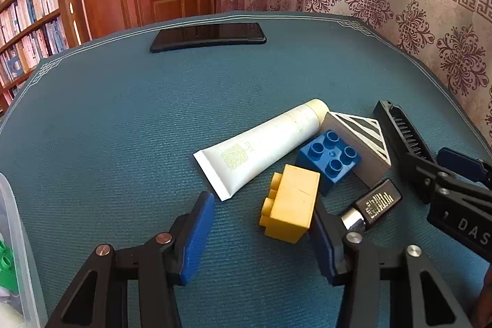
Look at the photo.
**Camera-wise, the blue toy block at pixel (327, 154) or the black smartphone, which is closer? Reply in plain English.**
That's the blue toy block.

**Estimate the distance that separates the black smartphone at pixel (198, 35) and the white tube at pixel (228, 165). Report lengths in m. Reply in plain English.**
approx 0.226 m

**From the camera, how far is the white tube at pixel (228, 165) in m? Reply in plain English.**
0.132 m, roughly.

